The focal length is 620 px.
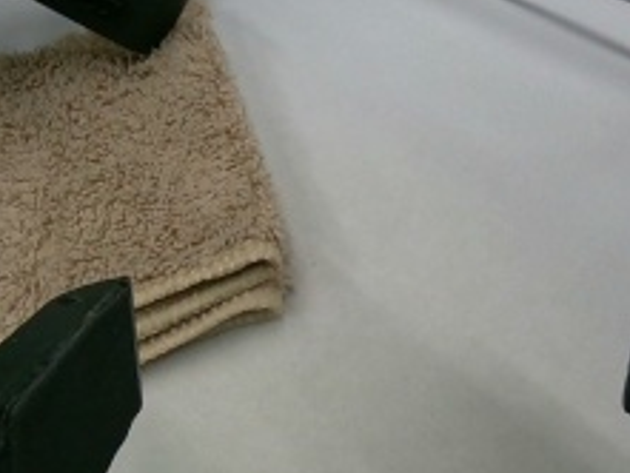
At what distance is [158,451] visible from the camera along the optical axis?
0.14 metres

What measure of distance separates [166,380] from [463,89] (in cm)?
12.0

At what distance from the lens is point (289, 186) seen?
181 mm

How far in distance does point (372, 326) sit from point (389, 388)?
17mm

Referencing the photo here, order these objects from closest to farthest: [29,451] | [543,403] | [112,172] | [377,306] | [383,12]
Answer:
[29,451], [543,403], [377,306], [112,172], [383,12]

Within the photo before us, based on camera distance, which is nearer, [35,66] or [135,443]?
[135,443]

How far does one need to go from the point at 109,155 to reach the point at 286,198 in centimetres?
5.4

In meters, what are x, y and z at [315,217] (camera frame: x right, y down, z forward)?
(0.000, -0.005, 0.172)

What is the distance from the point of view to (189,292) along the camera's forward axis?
152mm

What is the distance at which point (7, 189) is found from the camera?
18.4cm

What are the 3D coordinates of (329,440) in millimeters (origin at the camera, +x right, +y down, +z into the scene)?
(3, 45, 136)

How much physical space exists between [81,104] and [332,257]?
100mm

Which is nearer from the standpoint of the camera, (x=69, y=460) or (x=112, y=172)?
(x=69, y=460)

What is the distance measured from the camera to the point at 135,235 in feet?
0.53

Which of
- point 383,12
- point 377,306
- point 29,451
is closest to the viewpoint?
point 29,451

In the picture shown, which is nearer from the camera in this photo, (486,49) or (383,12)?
(486,49)

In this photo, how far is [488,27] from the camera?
20.2 cm

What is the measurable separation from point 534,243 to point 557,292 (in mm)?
14

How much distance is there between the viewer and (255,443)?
139 mm

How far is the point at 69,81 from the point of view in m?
0.21

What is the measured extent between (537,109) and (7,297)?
0.15 metres

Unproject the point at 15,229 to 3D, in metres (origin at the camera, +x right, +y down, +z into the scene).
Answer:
(-0.083, -0.002, 0.174)

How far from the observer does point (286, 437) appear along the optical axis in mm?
138
